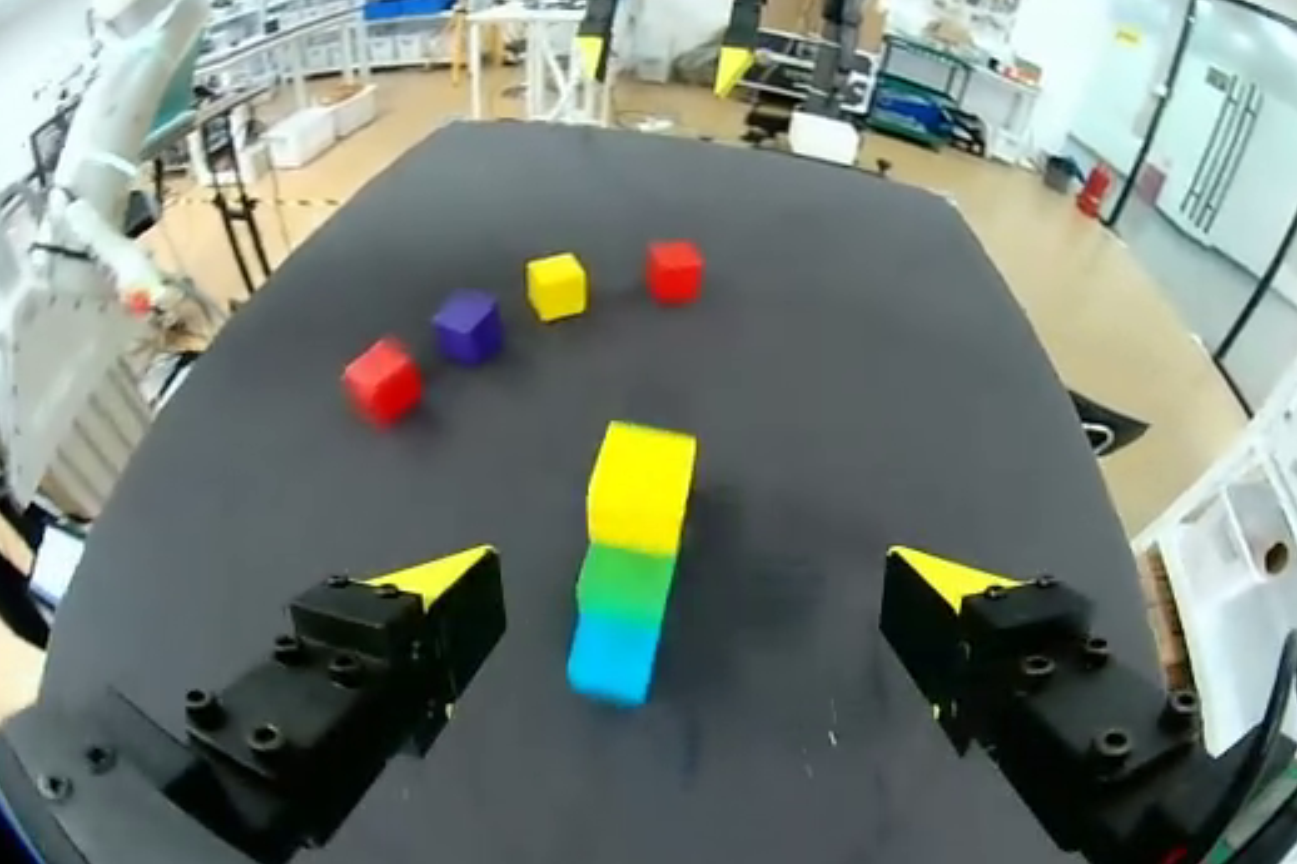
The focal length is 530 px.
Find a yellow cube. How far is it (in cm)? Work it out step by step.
Location: (559, 286)
Endpoints: (550, 256), (565, 317)
Apparent size = √((565 − 550)² + (317 − 256)²) = 63 px
True size ≈ 4.2 cm
Depth = focal length × true size ÷ apparent size = 530 × 4.2 ÷ 63 = 35.3 cm
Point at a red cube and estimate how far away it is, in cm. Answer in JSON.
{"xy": [381, 376], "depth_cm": 24.3}
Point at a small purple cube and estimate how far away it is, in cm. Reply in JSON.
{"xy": [471, 319], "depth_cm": 28.5}
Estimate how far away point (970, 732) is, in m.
0.06
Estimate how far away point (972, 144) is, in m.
3.75
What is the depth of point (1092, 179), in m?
3.37
